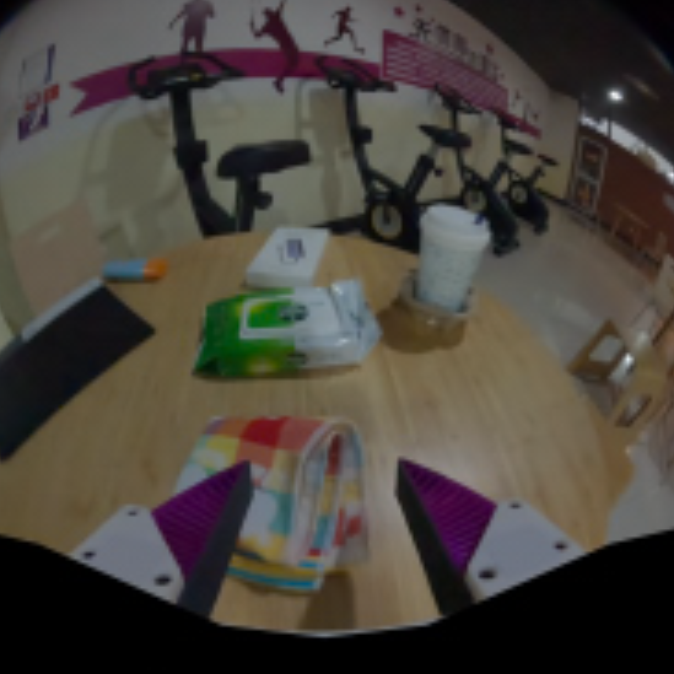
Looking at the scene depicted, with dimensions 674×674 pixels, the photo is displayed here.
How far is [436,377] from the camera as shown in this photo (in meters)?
0.37

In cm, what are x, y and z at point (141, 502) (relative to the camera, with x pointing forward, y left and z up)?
(22.6, 17.9, -15.2)

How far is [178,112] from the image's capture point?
1.05m

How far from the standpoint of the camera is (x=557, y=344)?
1.77 m

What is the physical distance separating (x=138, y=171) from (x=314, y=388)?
1.79 m

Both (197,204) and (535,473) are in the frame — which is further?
(197,204)

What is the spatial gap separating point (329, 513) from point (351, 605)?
3.31 inches

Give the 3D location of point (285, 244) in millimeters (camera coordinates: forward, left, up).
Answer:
(549, 90, 163)

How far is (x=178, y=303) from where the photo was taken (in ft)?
1.50

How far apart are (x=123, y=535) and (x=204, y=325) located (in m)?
0.34

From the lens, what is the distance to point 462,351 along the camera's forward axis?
0.41 m

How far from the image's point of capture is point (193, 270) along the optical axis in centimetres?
53.4

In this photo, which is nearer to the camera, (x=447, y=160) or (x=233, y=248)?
(x=233, y=248)

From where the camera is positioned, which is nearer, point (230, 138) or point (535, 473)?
point (535, 473)

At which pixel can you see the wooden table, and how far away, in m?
(465,395), 0.350 m

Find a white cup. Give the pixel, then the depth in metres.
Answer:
(451, 259), 0.369 metres

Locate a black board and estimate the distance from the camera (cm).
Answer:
(60, 359), 33.7 cm

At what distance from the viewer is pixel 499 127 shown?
332.9cm

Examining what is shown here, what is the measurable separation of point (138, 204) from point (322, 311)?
5.705 feet

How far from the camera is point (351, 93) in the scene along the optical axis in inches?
64.26

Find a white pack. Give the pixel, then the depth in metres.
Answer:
(289, 259), 0.509 metres
